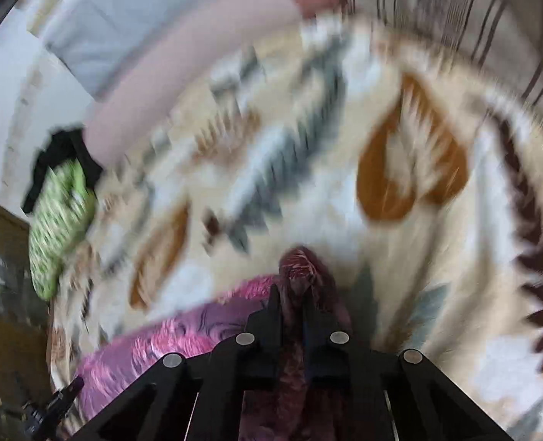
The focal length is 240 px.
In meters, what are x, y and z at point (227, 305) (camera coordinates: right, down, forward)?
(-0.025, 0.048, 0.127)

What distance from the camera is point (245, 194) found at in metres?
0.230

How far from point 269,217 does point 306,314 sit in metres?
0.123

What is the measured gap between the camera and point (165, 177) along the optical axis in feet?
1.128

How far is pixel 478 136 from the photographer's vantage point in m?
0.112

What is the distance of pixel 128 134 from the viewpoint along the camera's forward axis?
483mm

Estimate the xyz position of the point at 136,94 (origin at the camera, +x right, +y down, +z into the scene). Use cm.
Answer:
(-31.8, -29.5, 42.8)

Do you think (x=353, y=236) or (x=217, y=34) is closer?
(x=353, y=236)

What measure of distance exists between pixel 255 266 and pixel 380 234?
0.102 metres

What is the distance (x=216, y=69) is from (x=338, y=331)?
1.588 feet

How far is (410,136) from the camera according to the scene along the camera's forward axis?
0.482 feet

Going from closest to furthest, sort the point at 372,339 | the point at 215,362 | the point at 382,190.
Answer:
the point at 215,362
the point at 372,339
the point at 382,190

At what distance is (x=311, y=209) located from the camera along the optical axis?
0.184 metres

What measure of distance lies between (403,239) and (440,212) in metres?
0.029

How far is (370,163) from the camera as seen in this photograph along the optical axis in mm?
164

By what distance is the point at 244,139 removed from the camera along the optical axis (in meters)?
0.266

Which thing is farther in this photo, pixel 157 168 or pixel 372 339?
pixel 157 168

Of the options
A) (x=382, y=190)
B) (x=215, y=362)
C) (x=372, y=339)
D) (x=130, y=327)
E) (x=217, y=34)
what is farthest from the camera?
(x=217, y=34)

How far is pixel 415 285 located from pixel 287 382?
0.085 meters

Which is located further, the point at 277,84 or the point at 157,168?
the point at 157,168

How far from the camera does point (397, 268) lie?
0.122 metres

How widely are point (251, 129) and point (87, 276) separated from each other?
495mm

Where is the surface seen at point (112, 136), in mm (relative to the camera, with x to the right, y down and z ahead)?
(-414, -219, 486)
